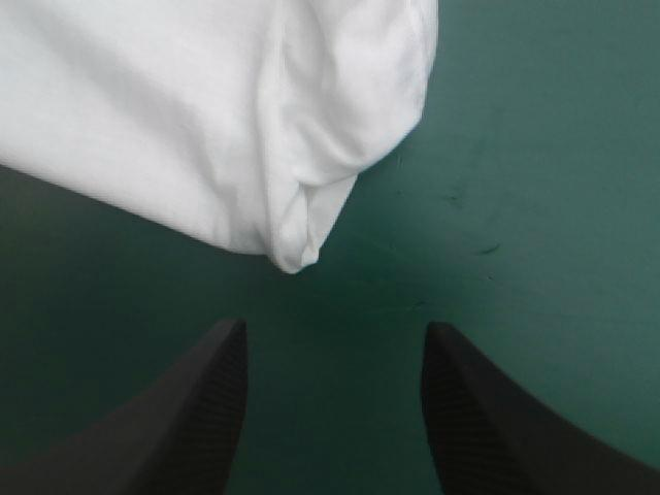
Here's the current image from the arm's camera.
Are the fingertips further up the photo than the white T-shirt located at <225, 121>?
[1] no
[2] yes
[1]
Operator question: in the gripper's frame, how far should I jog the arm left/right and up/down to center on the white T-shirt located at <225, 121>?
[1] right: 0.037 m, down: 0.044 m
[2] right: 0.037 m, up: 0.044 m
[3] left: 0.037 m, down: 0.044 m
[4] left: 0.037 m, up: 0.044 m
[4]
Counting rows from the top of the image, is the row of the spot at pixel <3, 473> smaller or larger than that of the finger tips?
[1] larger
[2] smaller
[1]
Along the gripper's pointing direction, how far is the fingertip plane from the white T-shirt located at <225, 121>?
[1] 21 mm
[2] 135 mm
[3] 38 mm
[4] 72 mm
[4]
